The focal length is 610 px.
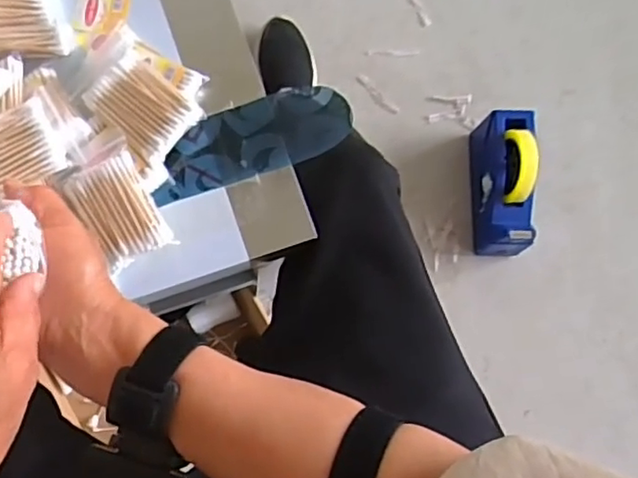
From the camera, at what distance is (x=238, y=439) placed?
292 millimetres

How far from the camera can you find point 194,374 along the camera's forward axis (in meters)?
0.30

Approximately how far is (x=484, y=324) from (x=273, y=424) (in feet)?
2.28

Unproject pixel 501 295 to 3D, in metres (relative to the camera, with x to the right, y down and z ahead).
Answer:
(0.271, 0.089, 0.933)

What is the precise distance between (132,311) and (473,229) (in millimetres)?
730

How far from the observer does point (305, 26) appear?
1.00m

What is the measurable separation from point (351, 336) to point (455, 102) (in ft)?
2.19

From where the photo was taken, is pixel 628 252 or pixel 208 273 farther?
pixel 628 252

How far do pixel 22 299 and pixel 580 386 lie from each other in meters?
0.85

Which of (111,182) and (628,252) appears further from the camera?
(628,252)

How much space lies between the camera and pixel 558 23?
1.09m

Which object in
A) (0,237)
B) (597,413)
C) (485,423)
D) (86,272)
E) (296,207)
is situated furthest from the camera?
(597,413)

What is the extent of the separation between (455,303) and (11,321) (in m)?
0.77

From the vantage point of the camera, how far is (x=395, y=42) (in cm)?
104.9

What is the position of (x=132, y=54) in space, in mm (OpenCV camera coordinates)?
(-146, -141, 481)

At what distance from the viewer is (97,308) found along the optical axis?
32.2 cm

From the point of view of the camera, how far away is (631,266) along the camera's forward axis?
0.99 meters

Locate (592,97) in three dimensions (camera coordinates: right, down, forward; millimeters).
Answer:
(442, -225, 1062)

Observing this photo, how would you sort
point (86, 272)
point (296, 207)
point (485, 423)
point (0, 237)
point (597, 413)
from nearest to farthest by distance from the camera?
point (0, 237) < point (86, 272) < point (485, 423) < point (296, 207) < point (597, 413)

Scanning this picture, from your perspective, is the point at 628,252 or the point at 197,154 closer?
the point at 197,154

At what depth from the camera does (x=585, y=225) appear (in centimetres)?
100.3

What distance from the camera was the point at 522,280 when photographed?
946mm

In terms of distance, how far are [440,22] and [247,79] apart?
0.65m
